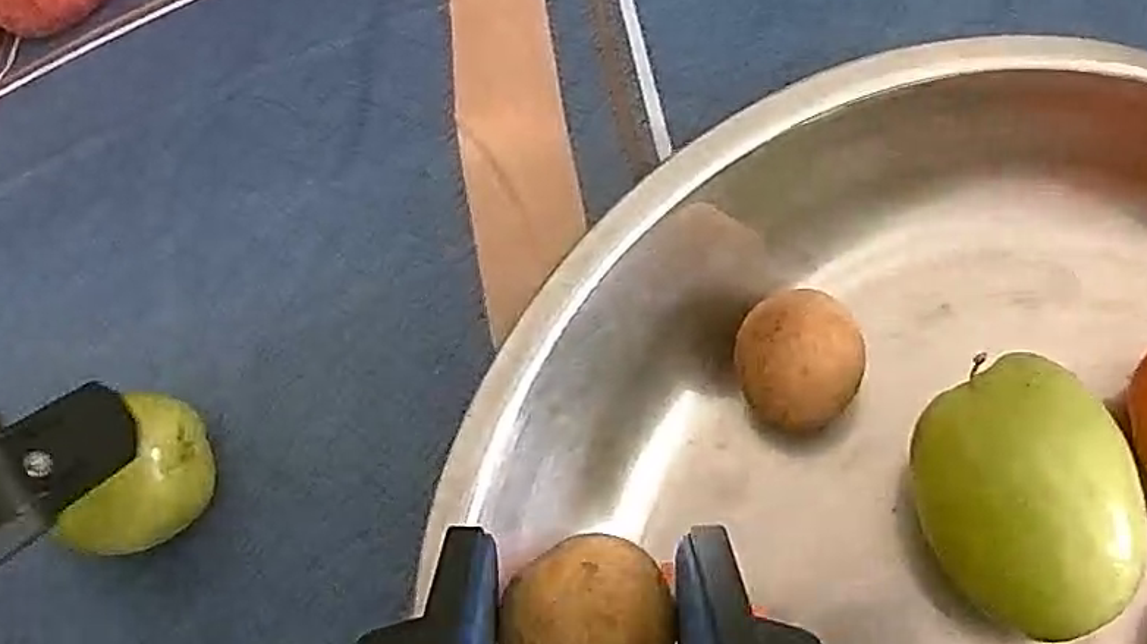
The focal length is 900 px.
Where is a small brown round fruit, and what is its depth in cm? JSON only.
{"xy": [795, 351], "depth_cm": 16.0}
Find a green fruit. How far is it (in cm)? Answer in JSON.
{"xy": [1031, 509], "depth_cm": 12.7}
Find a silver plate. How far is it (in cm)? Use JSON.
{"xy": [1056, 198], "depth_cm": 16.8}
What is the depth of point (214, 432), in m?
0.203
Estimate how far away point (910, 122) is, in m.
0.166
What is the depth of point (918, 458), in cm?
14.5
